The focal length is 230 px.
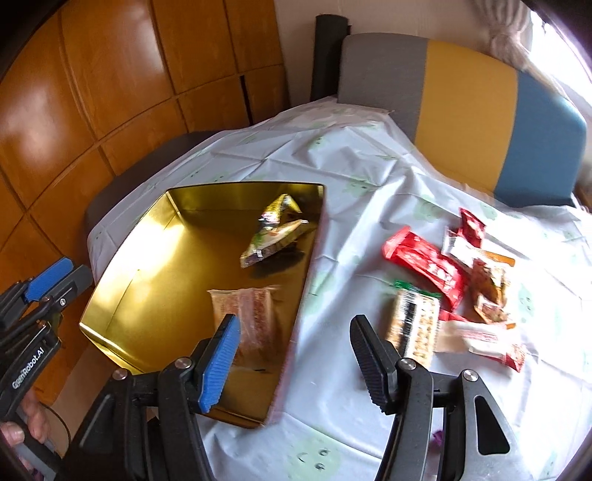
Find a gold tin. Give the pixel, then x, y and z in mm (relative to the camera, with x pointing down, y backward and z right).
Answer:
(155, 281), at (33, -280, -197)

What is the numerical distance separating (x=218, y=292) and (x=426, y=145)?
2.969 ft

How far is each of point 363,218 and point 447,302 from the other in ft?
0.512

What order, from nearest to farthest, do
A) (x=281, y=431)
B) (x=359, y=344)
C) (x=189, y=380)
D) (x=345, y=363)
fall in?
1. (x=189, y=380)
2. (x=359, y=344)
3. (x=281, y=431)
4. (x=345, y=363)

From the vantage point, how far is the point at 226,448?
15.0 cm

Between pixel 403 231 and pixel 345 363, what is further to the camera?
pixel 403 231

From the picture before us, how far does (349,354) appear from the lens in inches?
7.76

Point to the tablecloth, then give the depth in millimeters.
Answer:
(333, 389), 178 millimeters

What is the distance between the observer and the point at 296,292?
0.246m

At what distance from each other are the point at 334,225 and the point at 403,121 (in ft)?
2.444

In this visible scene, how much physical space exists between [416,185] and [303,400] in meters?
0.354

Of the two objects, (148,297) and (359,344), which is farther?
(148,297)

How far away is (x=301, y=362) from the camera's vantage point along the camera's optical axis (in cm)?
19.9

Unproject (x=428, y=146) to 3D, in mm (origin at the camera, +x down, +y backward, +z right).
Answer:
(-442, -702, 526)

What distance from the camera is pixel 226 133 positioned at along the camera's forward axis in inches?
24.23

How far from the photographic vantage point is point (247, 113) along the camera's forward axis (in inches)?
41.62

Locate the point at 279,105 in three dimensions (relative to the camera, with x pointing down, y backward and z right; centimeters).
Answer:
(-96.5, -119.9, -9.4)

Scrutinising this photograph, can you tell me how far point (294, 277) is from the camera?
25.8 cm

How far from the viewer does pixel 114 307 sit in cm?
25.2
